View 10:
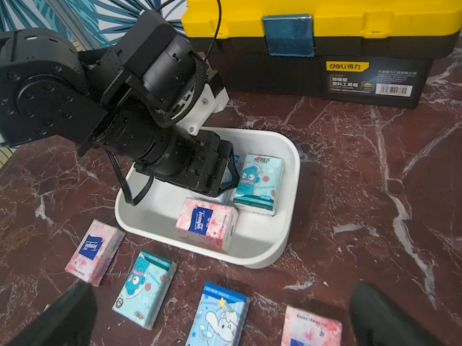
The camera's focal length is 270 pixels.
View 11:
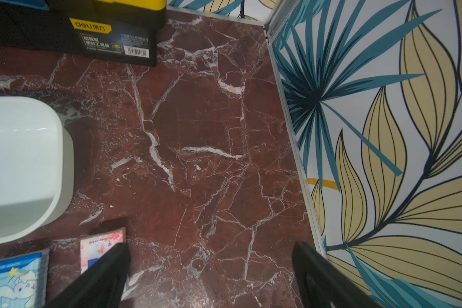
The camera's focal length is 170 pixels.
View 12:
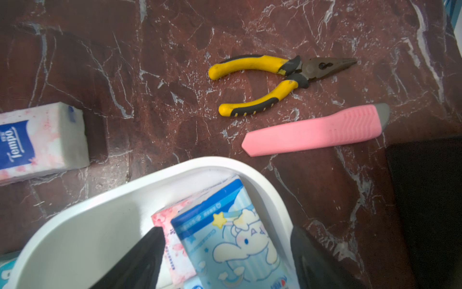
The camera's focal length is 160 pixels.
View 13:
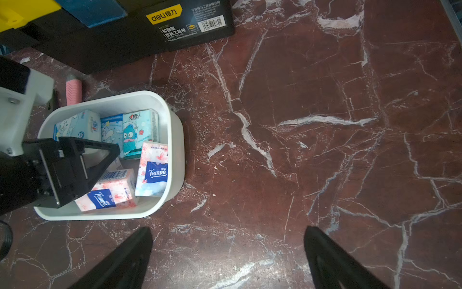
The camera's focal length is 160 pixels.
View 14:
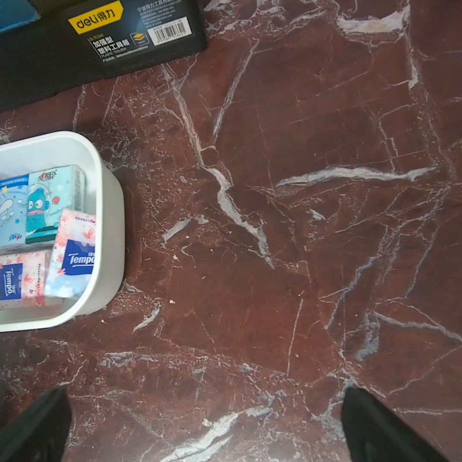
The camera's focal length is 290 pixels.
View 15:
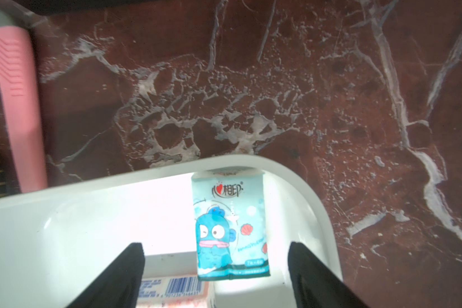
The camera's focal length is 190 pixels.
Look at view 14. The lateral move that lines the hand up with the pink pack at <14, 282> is 189mm to the left.
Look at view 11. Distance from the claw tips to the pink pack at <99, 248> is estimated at 221mm.
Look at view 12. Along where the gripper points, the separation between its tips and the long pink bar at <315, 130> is 89mm.
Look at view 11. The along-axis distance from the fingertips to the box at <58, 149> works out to 135mm.
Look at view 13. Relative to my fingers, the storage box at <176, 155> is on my left.
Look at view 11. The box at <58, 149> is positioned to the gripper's left.
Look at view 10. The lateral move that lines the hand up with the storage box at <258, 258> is 37mm to the right.
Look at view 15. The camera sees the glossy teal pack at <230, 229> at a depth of 134mm.
